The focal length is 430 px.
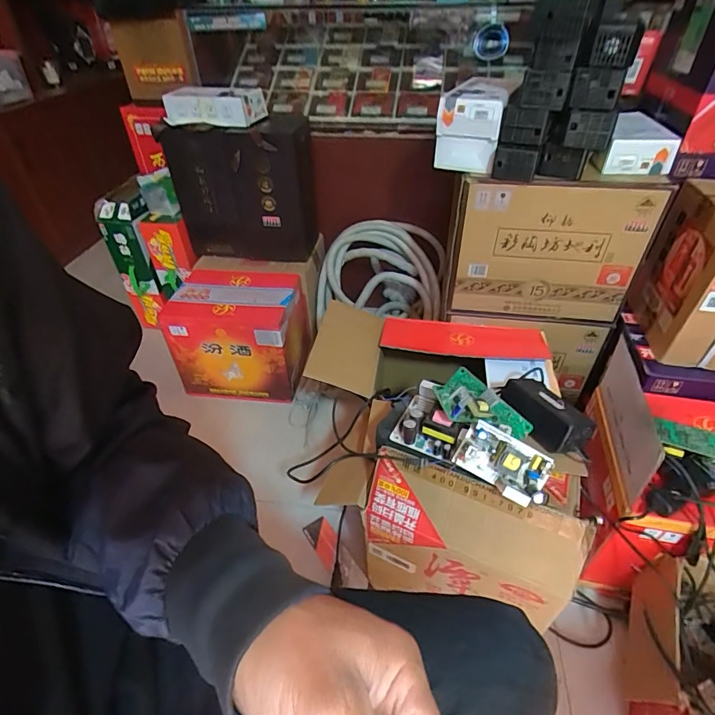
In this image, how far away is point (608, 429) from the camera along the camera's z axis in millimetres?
796

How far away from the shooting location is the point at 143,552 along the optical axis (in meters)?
0.239

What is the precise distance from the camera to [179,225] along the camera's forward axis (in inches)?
48.17

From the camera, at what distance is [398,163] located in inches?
46.79

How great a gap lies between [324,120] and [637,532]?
45.88 inches

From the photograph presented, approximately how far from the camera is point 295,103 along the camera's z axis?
115.6cm

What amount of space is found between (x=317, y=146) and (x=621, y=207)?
0.805m

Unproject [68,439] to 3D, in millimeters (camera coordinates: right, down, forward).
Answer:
(-176, 50, 262)

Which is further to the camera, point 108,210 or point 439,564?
point 108,210

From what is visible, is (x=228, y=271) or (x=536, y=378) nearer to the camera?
(x=536, y=378)

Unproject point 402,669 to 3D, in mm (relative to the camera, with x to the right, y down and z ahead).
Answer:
(21, 146, 201)

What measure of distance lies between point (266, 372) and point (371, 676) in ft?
3.315

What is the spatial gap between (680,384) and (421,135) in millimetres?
848

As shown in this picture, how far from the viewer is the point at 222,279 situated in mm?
1242

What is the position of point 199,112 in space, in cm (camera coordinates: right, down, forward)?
(-38.3, -59.2, 103.8)

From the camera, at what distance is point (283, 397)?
1.217 meters

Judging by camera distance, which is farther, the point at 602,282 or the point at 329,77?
the point at 329,77

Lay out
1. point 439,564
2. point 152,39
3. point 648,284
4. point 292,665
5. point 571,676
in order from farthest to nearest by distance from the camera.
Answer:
point 152,39 → point 648,284 → point 571,676 → point 439,564 → point 292,665

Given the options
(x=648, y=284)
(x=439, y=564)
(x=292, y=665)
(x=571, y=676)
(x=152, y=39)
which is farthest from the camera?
(x=152, y=39)

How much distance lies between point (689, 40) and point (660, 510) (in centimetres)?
84.9

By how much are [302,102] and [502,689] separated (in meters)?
1.273

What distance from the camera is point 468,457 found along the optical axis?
592 mm

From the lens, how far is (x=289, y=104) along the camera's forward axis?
1.138m
